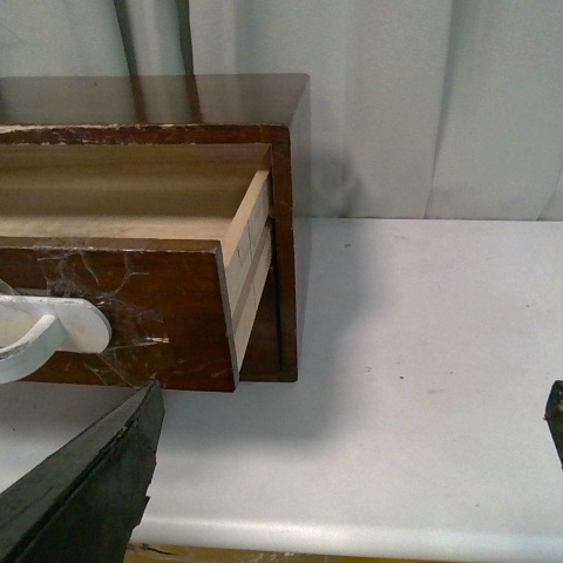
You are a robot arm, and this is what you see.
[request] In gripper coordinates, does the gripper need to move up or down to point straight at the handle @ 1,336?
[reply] Move down.
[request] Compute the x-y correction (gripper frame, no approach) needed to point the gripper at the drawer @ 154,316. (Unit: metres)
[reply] Shift 0.074 metres to the left and 0.042 metres down.
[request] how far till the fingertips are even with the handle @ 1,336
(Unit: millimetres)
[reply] The handle @ 1,336 is 95 millimetres ahead.
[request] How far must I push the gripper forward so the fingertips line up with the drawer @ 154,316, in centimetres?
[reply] Something like 9.2 centimetres.
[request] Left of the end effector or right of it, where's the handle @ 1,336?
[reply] The handle @ 1,336? left.
